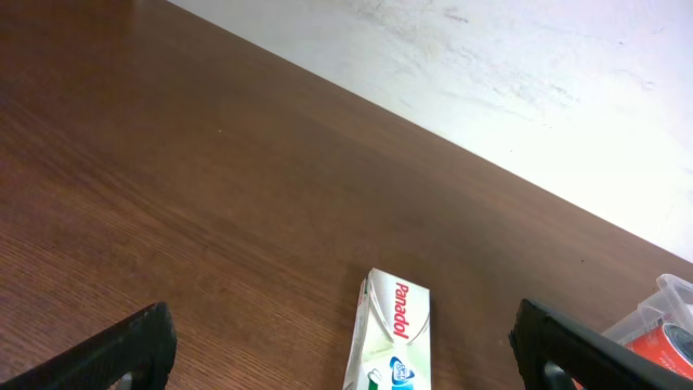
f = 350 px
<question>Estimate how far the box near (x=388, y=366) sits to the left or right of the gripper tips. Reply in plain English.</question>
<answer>It's 2.6 cm right.</answer>
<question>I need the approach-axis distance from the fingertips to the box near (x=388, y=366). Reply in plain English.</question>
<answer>Estimated 8.1 cm.</answer>
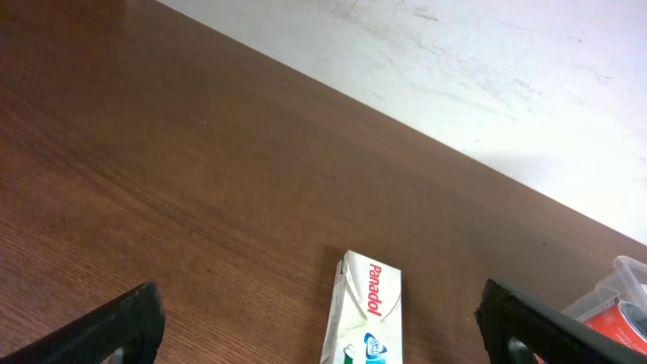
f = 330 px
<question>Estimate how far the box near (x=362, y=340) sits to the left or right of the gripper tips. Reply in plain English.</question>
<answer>It's 2.6 cm right.</answer>
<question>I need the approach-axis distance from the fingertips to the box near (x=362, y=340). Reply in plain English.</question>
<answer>Estimated 8.2 cm.</answer>
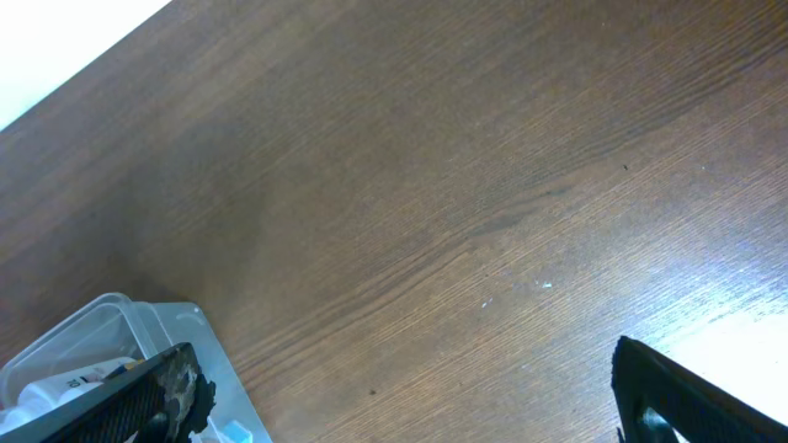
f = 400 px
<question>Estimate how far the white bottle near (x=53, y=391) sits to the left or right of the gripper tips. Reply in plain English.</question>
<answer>It's 27.0 cm left.</answer>
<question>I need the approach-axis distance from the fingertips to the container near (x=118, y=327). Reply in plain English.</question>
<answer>Estimated 19.2 cm.</answer>
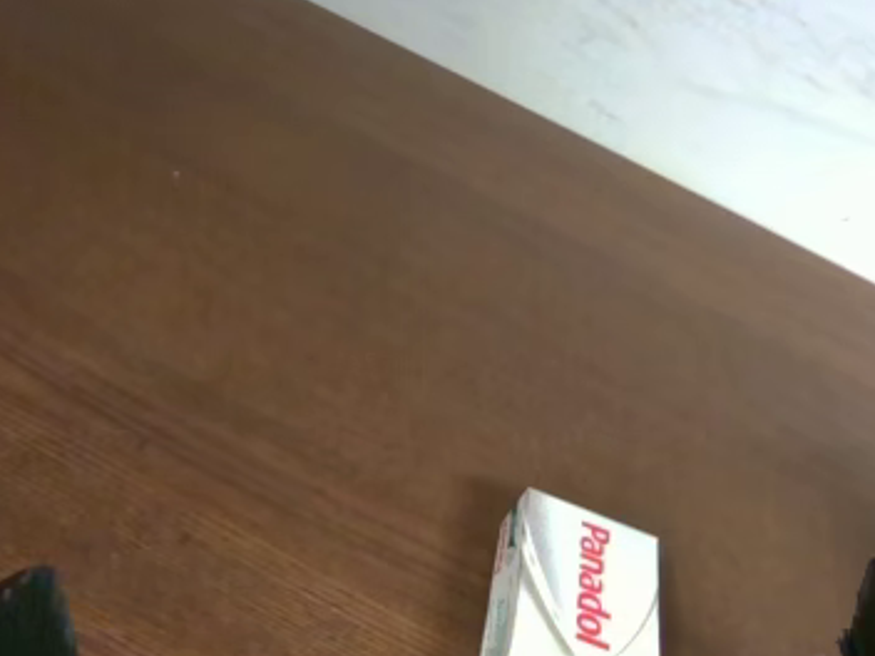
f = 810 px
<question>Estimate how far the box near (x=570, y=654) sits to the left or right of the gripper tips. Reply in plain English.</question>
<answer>It's 3.0 cm right.</answer>
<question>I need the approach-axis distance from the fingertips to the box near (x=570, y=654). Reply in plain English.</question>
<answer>Estimated 9.9 cm.</answer>
